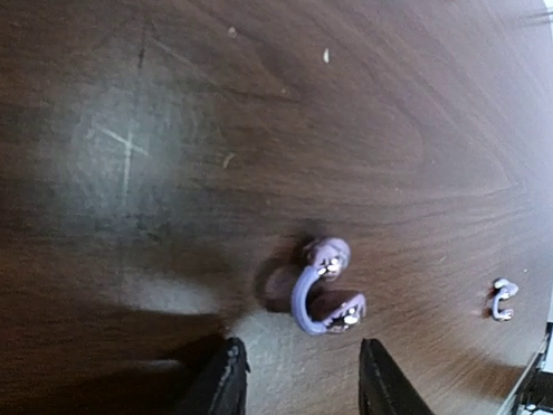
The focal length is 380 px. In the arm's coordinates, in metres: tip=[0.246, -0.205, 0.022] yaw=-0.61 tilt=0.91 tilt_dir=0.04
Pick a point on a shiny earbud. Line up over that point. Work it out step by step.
Shiny earbud: at (337, 311)
Where the gripper would land: (267, 341)
Gap right in the picture ~ 0.017 m
Gap up in the picture ~ 0.009 m
Picture right, in the arm's axes = (cos(yaw), sin(yaw)) = (cos(-0.61), sin(-0.61)) = (0.820, -0.573)
Picture up, in the arm's axes = (-sin(yaw), cos(yaw)) = (0.573, 0.820)
Move = gap right * picture right + gap up * picture up = 0.017 * (0.820, -0.573) + 0.009 * (0.573, 0.820) = (0.019, -0.002) m
Target = tip + move = (0.246, -0.205) + (0.019, -0.002) = (0.265, -0.207) m
Distance to move = sqrt(0.019**2 + (-0.002)**2) = 0.019 m
Already lined up (within 0.02 m)? 0.019 < 0.02, so yes
